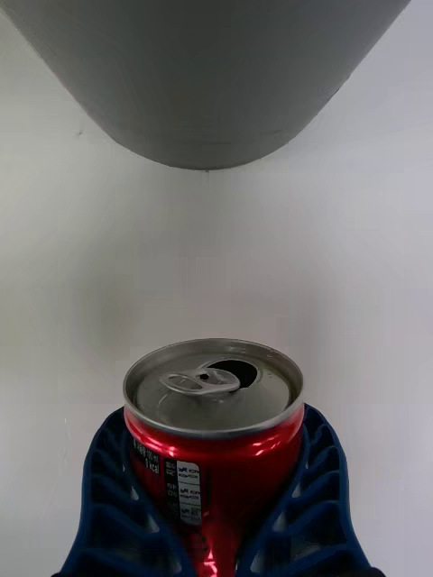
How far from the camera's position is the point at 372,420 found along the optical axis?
191 millimetres

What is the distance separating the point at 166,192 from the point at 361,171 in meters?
0.109

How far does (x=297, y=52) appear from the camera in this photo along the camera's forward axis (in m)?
0.103

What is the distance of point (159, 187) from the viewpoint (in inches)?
7.56

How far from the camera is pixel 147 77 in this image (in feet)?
0.358

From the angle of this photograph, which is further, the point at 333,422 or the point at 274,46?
the point at 333,422

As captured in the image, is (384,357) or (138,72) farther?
(384,357)

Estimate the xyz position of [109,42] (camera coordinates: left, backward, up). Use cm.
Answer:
(2.9, -9.6, 6.7)

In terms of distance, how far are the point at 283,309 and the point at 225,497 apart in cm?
10.9

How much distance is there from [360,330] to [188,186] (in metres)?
0.122

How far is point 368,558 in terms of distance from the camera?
0.614 ft

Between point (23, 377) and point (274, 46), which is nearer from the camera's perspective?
point (274, 46)

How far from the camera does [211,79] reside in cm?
10.9

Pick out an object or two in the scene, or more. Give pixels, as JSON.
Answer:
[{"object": "red can", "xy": [214, 424]}]

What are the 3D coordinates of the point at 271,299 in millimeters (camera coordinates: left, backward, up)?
(-30, -192, -6)

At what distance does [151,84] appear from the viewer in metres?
0.112

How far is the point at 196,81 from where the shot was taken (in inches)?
4.31

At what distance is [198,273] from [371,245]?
0.097 metres
